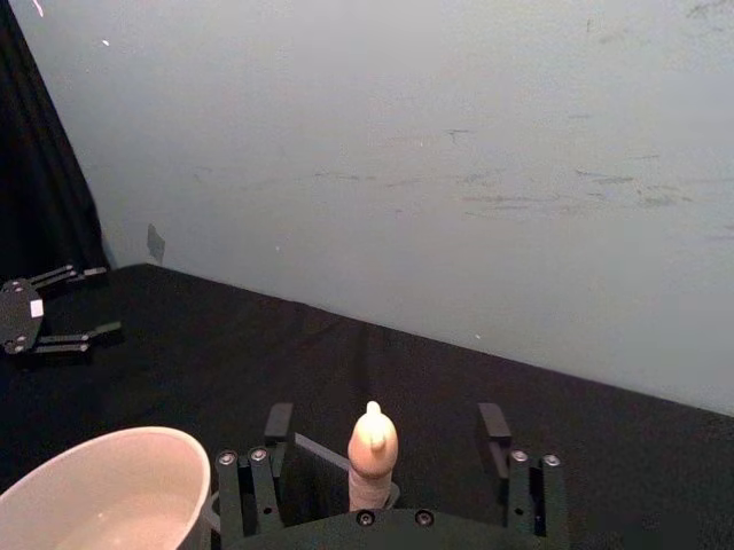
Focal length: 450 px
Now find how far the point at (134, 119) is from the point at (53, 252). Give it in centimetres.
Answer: 38.7 centimetres
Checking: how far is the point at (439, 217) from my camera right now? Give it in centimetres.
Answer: 43.8 centimetres
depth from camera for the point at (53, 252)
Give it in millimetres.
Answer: 898 millimetres
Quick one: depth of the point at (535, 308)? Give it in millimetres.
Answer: 414 millimetres
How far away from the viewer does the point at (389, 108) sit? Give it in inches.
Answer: 16.7 inches
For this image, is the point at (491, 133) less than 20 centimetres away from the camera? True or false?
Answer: false
